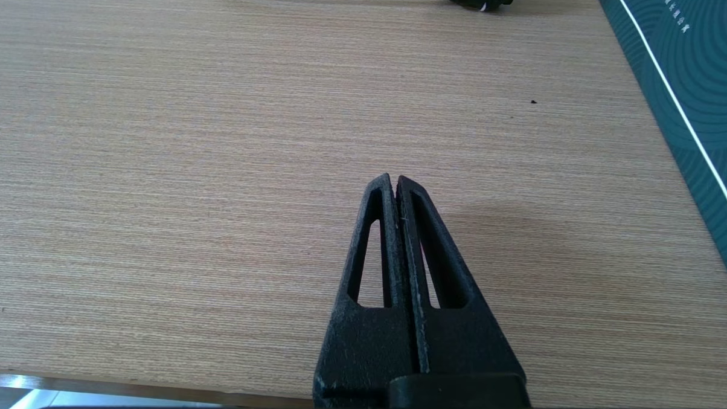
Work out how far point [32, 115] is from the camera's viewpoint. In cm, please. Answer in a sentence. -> In this image, the depth of point [32, 115] is roughly 18.8 cm.
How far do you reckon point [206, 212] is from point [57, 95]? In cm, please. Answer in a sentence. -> The estimated distance from point [57, 95] to point [206, 212] is 11.7 cm.
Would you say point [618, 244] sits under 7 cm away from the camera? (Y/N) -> N.
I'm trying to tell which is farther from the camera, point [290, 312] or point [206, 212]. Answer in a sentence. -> Measured from the camera, the farther of point [290, 312] and point [206, 212] is point [206, 212].
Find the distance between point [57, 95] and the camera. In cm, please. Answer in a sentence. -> From the lens, point [57, 95] is about 19.6 cm away.
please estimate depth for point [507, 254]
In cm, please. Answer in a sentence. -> The z-distance from the camera to point [507, 254] is 14.8 cm.
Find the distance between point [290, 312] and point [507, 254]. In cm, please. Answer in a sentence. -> The estimated distance from point [507, 254] to point [290, 312] is 8.3 cm.
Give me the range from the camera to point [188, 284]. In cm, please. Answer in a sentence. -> The z-distance from the camera to point [188, 284] is 14.0 cm.
